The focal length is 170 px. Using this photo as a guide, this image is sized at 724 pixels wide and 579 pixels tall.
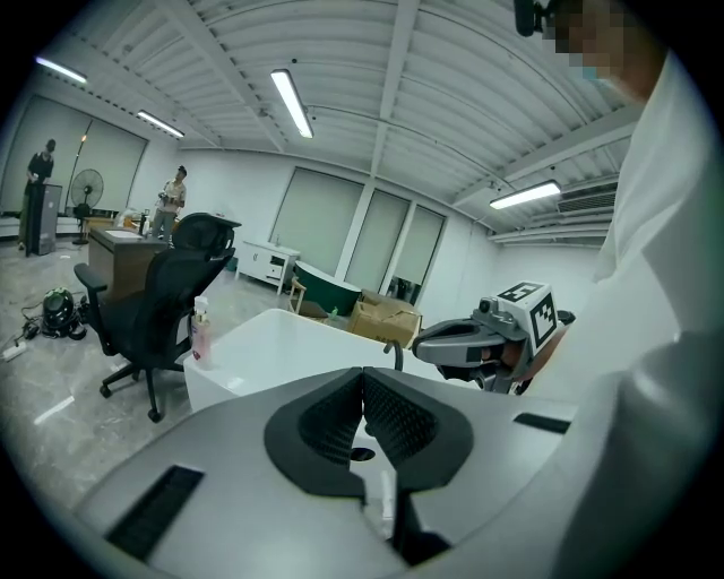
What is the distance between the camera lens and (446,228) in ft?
10.707

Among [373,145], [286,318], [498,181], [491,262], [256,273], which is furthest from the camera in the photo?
[491,262]

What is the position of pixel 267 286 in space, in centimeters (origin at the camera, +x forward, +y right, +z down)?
(307.6, -182.3, -2.9)

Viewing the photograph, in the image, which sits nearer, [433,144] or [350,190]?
[433,144]

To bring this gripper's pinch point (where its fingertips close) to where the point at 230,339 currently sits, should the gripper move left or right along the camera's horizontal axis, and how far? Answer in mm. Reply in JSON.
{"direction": "left", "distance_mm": 587}

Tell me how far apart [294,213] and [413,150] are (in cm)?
248.9

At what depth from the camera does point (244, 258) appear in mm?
2758

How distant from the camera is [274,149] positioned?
2.731m

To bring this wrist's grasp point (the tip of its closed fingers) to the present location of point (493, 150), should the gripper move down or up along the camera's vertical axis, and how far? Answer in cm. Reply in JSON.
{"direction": "up", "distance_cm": 174.3}

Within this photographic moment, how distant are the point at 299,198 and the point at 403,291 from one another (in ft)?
9.634

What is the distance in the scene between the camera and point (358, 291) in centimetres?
290.3

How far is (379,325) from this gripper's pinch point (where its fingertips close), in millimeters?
1944

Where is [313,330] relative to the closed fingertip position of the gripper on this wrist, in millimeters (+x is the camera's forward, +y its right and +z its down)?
(926, -307, 215)

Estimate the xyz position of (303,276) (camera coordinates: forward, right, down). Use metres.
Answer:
(2.658, -0.928, -0.188)

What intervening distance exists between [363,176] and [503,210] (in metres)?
2.811

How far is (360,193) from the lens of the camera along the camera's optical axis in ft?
10.537

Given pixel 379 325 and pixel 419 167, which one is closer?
pixel 379 325

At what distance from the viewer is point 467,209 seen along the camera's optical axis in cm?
299.8

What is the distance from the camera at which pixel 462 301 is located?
350.1 centimetres

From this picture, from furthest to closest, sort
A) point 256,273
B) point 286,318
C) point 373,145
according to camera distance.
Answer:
1. point 256,273
2. point 373,145
3. point 286,318

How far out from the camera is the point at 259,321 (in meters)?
0.868

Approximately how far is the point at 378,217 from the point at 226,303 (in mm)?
3017

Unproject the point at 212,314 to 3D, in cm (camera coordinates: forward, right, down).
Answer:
(155.2, -167.8, 30.2)

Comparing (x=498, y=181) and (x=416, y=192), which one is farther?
(x=416, y=192)

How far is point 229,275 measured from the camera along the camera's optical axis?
2.848m

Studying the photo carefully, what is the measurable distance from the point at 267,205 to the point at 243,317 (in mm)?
2520

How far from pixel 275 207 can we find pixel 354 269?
2115 mm
